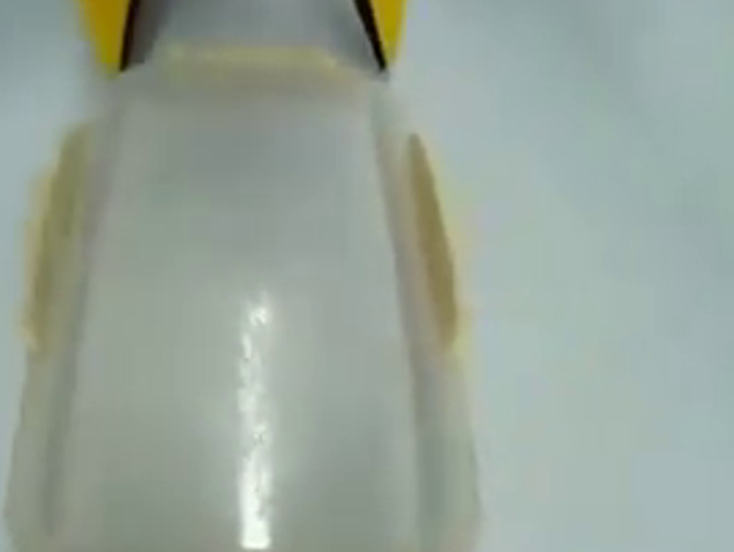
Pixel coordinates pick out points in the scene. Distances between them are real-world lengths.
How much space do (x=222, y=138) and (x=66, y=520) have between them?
0.132m

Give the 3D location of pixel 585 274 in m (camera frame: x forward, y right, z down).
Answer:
(0.189, 0.075, -0.001)

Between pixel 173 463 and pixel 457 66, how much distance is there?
19.6cm

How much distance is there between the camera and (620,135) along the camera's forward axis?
0.787 feet

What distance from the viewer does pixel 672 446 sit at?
6.31 inches

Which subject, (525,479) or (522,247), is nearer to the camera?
(525,479)

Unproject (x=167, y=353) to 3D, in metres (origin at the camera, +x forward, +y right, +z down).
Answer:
(0.143, -0.052, 0.020)

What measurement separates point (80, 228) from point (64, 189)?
0.018 m

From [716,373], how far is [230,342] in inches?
6.62

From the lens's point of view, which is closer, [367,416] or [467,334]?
[367,416]

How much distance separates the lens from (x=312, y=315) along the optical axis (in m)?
0.158

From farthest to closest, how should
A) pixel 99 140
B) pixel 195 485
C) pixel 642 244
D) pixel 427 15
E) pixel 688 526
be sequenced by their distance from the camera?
pixel 427 15, pixel 642 244, pixel 99 140, pixel 688 526, pixel 195 485

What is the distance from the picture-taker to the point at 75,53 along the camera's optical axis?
206 millimetres

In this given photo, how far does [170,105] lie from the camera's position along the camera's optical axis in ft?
0.638

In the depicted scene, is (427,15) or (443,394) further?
(427,15)

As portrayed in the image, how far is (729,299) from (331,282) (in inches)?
6.44

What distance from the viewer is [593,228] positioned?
202mm

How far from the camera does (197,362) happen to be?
0.472 ft

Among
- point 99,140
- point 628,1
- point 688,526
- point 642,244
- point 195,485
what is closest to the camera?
point 195,485

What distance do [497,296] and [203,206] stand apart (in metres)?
0.094

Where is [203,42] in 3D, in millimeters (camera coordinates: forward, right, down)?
(220, -64, -98)

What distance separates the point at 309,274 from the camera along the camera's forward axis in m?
0.165

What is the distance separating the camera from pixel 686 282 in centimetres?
20.0
